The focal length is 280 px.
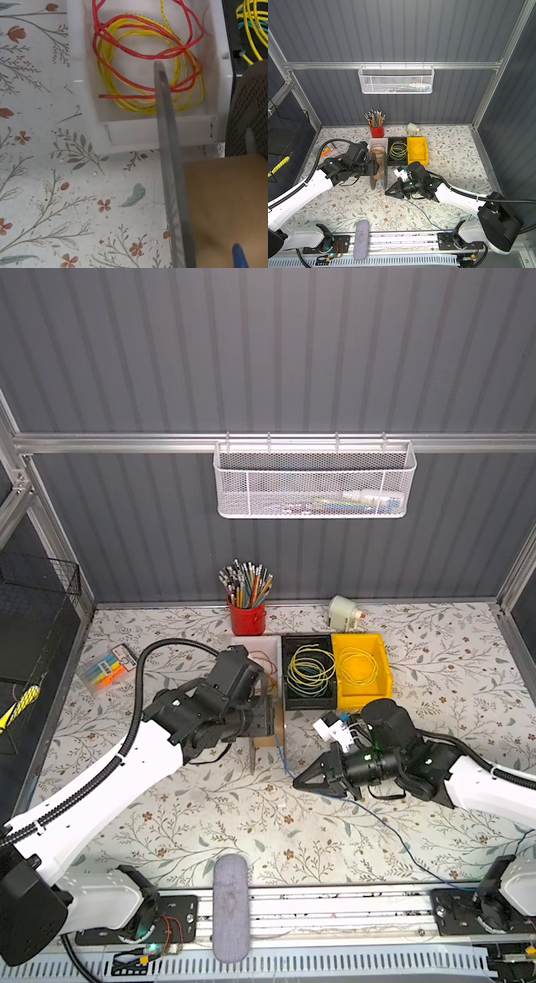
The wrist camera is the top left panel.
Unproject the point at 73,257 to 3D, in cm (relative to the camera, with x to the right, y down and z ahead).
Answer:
(-5.3, 10.6, 27.5)

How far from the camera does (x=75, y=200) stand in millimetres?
289

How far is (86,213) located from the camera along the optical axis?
0.28 m

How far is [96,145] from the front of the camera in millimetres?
265

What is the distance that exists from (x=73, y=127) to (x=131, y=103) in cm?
5.9

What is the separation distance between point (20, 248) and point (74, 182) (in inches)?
2.66

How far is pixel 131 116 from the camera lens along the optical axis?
29.2 centimetres

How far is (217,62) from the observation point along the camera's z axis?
9.33 inches

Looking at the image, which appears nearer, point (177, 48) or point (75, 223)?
point (177, 48)

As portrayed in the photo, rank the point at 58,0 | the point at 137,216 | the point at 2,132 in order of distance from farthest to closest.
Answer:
the point at 58,0 → the point at 2,132 → the point at 137,216

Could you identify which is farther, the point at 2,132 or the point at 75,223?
the point at 2,132

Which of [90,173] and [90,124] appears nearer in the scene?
[90,124]

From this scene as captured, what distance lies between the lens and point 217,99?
0.798 feet

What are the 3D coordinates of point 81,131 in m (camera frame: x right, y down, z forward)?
(-0.046, 0.000, 0.306)

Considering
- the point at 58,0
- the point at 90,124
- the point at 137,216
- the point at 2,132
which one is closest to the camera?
the point at 90,124

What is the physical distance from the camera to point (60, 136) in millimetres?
306

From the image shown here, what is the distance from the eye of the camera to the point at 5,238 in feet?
0.94

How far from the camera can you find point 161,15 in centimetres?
31.9

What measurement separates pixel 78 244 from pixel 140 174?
0.08m

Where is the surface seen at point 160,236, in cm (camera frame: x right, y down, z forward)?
(2.4, 9.3, 27.2)

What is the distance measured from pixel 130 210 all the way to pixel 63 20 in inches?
7.55

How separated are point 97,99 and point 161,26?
4.22 inches

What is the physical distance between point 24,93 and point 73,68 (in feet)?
0.33
